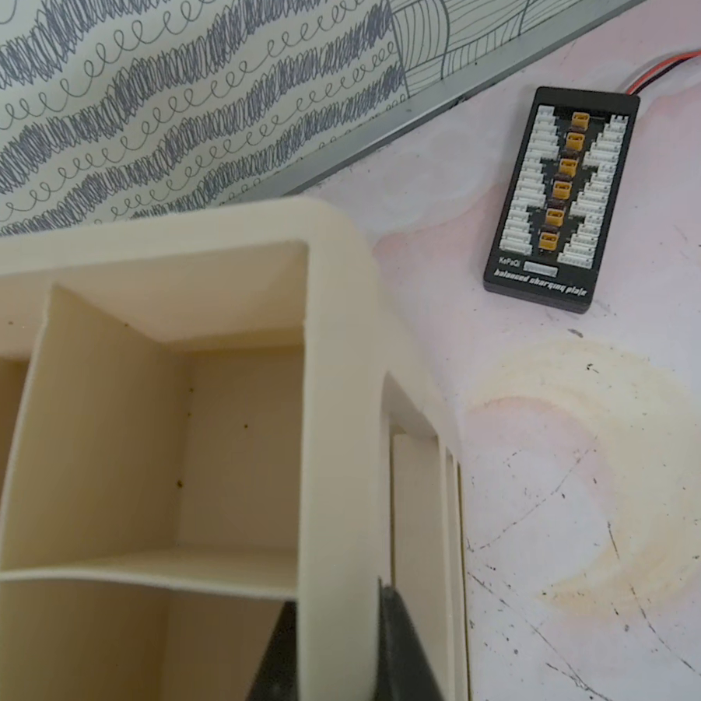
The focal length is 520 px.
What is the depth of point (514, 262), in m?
0.34
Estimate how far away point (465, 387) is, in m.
0.35
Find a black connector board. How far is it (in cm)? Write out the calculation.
Location: (548, 247)
Edges: (534, 301), (586, 91)
Size in pixels = √((586 - 534)² + (301 - 91)²) = 216 px
Actual size ≈ 14.4 cm
Distance = focal length · actual size / size in pixels = 520 · 14.4 / 216 = 34.7 cm
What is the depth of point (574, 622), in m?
0.30
